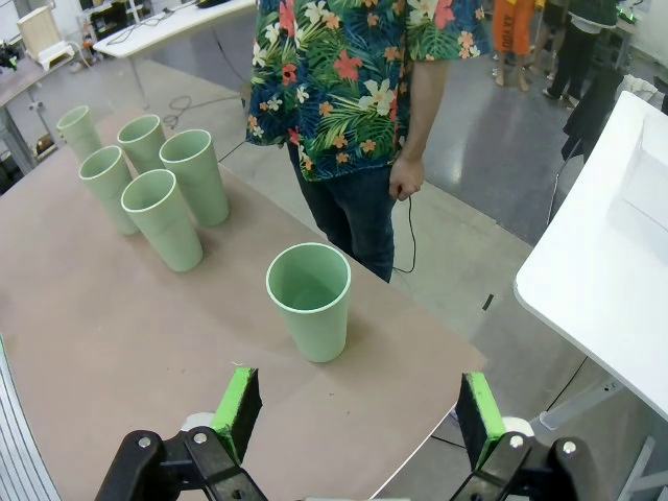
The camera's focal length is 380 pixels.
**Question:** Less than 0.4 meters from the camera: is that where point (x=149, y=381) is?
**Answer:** no

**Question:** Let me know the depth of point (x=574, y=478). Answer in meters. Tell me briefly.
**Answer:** Roughly 0.064 meters from the viewpoint.

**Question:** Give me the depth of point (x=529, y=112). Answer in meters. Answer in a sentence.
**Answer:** That's 2.121 meters.

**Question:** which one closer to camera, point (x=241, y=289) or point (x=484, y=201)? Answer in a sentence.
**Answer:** I'd say point (x=241, y=289).

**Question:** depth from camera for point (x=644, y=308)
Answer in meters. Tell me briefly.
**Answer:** Roughly 0.471 meters.

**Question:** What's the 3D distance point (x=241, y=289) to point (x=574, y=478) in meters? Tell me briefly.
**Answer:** About 0.550 meters, straight-line.

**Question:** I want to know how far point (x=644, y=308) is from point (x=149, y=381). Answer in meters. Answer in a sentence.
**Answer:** I get 0.806 meters.

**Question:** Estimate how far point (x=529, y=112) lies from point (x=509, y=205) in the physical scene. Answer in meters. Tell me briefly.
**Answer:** Approximately 0.930 meters.

